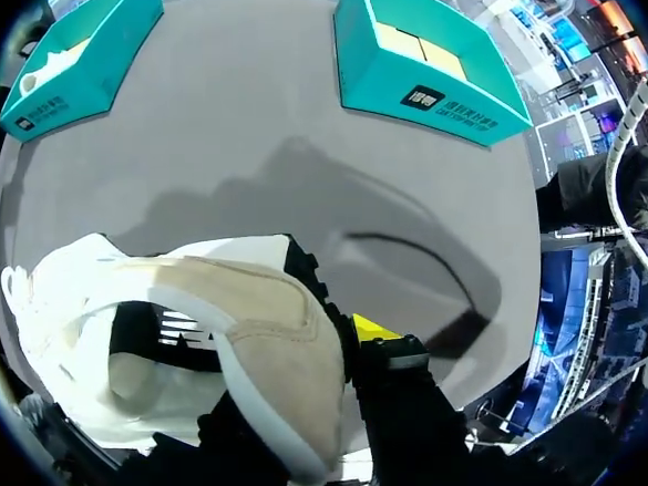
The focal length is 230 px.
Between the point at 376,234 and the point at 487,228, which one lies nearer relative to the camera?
the point at 376,234

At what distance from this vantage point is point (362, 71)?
9.53 inches

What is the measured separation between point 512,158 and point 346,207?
516 millimetres

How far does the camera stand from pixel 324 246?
31.0 cm

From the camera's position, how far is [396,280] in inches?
13.20

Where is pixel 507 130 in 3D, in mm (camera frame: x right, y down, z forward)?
(362, -219, 317)

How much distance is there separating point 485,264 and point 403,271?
211mm

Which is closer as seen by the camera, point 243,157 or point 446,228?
point 243,157

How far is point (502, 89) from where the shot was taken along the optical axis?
1.059 feet

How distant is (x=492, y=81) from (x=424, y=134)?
0.28m

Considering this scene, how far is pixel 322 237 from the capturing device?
0.31 meters

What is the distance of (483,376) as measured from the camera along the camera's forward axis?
0.39 metres

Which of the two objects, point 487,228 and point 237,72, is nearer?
point 237,72

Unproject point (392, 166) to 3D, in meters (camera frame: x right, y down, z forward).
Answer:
(0.107, -0.119, 0.343)

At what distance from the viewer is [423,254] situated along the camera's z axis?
35.0 centimetres

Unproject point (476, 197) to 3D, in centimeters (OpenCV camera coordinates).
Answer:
(30.5, -8.8, 39.1)

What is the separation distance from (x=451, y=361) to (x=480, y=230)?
0.26 meters

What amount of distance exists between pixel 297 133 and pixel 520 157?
0.62m

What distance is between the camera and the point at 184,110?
263mm

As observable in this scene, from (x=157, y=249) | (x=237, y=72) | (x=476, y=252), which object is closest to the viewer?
(x=157, y=249)

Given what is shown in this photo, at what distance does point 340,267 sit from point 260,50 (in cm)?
38.8

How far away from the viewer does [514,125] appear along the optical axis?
29.5cm

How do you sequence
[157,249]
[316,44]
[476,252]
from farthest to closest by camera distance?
[476,252], [316,44], [157,249]
